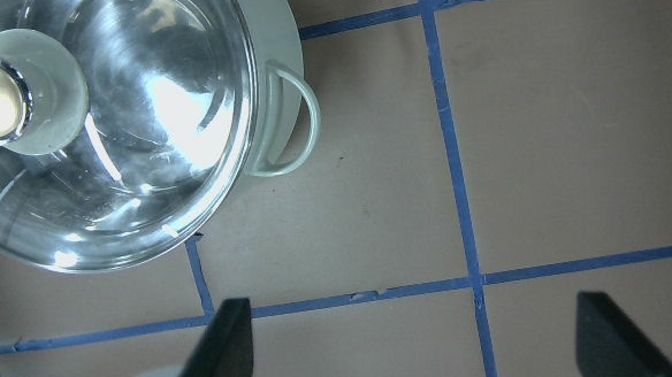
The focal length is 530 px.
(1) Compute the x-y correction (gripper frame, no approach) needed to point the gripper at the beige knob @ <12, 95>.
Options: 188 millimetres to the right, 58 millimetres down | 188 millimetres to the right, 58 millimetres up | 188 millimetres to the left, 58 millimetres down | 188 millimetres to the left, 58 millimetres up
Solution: 188 millimetres to the left, 58 millimetres up
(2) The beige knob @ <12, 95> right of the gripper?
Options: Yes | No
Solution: No
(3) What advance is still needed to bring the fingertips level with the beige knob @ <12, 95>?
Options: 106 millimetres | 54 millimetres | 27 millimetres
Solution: 106 millimetres
